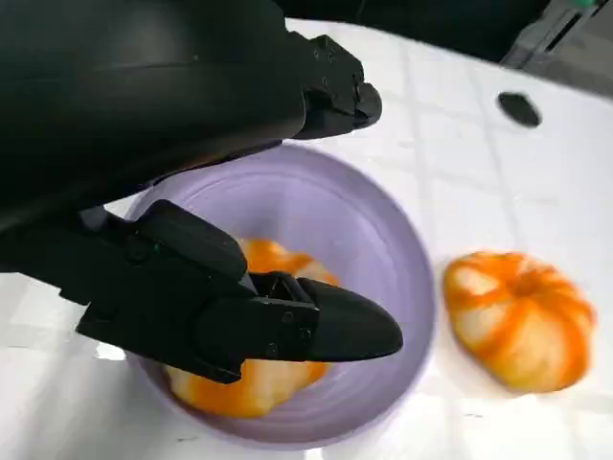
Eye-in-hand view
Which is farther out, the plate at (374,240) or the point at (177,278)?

the plate at (374,240)

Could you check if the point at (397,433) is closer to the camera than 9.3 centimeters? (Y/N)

N

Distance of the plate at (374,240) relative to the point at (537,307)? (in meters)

0.113 meters

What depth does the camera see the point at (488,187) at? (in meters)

0.353 meters

